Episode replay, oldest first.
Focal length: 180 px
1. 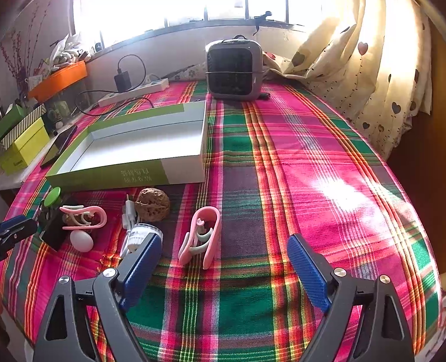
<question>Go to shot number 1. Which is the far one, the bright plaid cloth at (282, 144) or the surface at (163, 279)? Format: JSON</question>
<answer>{"result": "bright plaid cloth at (282, 144)"}</answer>
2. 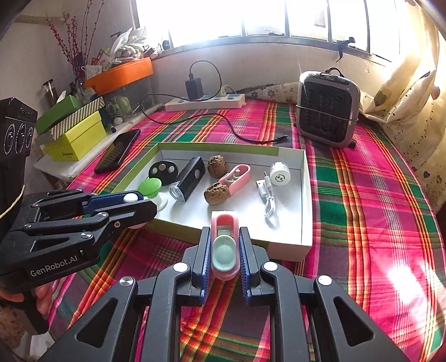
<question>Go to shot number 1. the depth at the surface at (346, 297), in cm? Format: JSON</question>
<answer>{"result_cm": 4.6}</answer>
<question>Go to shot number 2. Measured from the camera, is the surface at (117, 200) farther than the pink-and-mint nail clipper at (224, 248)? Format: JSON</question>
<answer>{"result": true}</answer>
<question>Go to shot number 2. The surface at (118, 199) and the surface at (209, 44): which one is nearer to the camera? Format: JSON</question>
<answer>{"result": "surface at (118, 199)"}</answer>
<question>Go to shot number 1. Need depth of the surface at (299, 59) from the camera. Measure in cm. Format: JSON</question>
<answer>{"result_cm": 41.4}</answer>
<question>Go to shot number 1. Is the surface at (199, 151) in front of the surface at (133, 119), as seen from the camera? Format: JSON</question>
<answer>{"result": true}</answer>
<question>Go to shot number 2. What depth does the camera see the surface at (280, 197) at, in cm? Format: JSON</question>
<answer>{"result_cm": 21.5}</answer>
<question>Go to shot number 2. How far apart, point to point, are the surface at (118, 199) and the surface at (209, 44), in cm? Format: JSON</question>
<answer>{"result_cm": 59.7}</answer>
